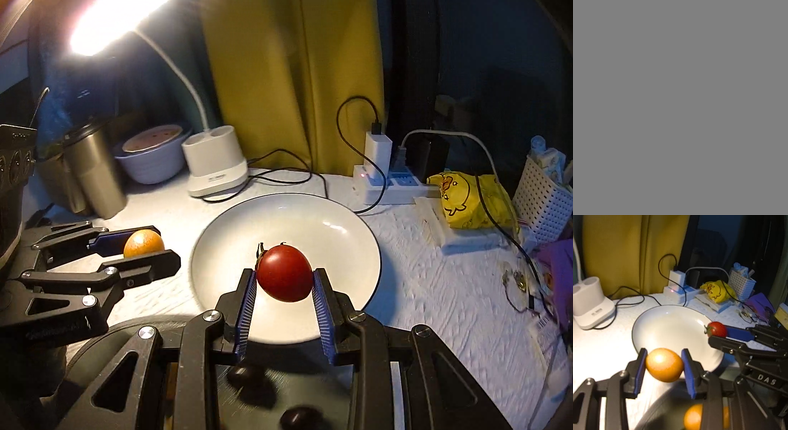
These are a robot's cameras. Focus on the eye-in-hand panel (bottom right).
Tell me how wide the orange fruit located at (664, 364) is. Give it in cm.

3.6 centimeters.

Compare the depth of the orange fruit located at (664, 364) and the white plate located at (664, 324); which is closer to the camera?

The orange fruit.

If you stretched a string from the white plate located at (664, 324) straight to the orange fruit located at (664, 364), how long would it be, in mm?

161 millimeters.

